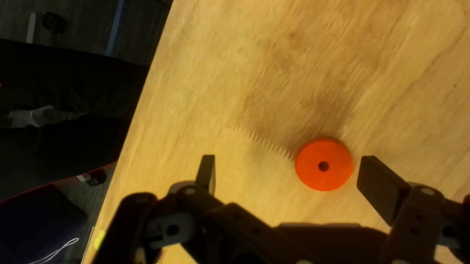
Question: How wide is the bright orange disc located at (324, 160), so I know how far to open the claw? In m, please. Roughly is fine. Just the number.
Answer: 0.04

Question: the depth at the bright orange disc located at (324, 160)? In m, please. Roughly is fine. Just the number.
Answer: 0.18

